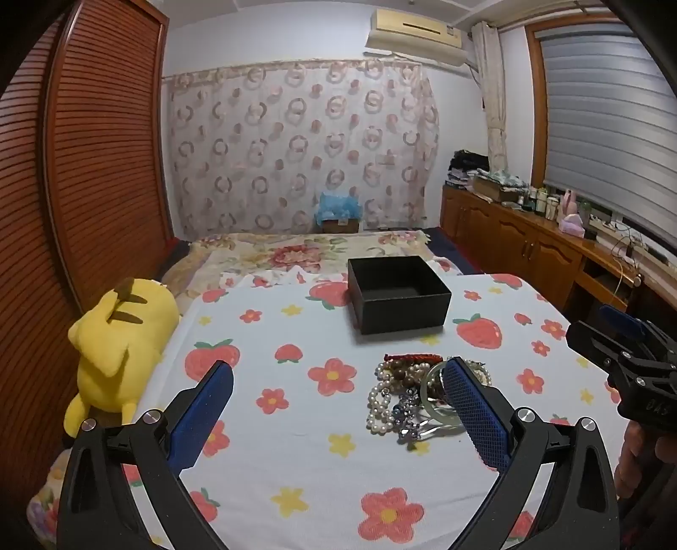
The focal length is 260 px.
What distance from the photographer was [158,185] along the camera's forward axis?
0.98 m

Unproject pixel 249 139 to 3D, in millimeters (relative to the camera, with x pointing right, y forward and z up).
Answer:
(-711, 1767, 1196)

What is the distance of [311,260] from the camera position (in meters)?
1.25

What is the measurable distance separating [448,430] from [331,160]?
83.95 inches

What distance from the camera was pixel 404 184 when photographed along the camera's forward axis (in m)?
2.10

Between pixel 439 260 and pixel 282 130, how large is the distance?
160.3 cm

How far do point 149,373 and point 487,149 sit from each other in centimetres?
281.9

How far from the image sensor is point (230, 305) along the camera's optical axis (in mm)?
417

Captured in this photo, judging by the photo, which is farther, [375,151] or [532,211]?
[375,151]

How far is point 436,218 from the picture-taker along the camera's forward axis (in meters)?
2.32

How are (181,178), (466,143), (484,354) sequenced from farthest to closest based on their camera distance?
1. (466,143)
2. (181,178)
3. (484,354)

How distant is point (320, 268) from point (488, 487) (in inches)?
42.25

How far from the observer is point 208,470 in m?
0.18

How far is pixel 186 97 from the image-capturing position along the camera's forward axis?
144.7 centimetres

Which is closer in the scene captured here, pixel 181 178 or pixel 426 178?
pixel 181 178

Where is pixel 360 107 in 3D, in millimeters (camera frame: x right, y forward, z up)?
(185, 1756, 1478)

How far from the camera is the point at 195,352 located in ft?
1.04
